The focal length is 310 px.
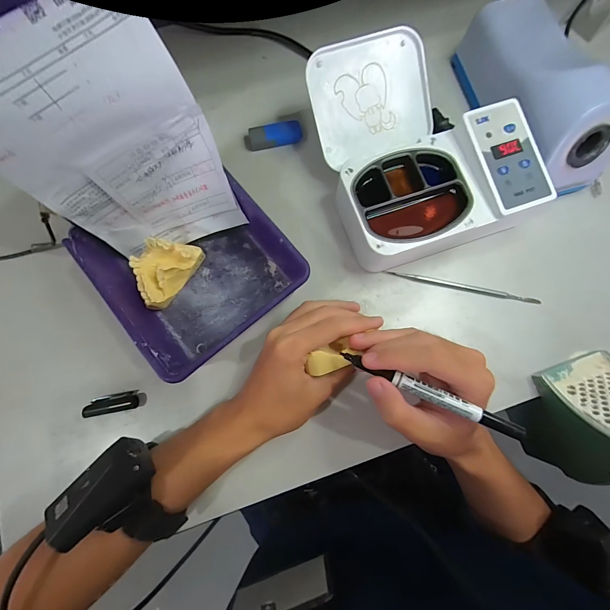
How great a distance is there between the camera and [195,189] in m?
0.299

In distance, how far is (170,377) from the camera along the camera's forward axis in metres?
0.249

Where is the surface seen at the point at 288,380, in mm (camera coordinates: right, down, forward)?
(-13, 60, 244)

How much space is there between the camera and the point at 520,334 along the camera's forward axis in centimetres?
32.0

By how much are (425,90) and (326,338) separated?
11.32 inches

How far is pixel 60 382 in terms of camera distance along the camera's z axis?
30.6cm

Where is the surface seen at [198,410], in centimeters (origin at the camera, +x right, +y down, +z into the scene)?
(-10.7, 10.6, 30.7)

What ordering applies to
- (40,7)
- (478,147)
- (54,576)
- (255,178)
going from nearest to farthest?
(40,7) → (54,576) → (478,147) → (255,178)

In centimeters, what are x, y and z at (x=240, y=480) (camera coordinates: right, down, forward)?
(-6.3, 17.2, 29.8)

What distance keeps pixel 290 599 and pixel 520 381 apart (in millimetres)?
302

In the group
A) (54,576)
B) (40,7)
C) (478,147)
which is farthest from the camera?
(478,147)

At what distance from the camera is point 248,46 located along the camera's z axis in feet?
1.294

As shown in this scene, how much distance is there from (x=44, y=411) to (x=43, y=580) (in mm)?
145

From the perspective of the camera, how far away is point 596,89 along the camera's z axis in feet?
0.889

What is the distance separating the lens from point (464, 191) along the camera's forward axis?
11.85 inches

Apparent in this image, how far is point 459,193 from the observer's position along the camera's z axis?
303mm

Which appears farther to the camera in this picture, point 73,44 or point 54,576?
point 54,576

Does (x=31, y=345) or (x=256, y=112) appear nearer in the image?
(x=31, y=345)

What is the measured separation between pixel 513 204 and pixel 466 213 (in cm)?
4.2

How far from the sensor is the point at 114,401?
29.9 cm

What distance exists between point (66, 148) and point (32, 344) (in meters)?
0.208

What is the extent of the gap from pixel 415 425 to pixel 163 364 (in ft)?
0.671
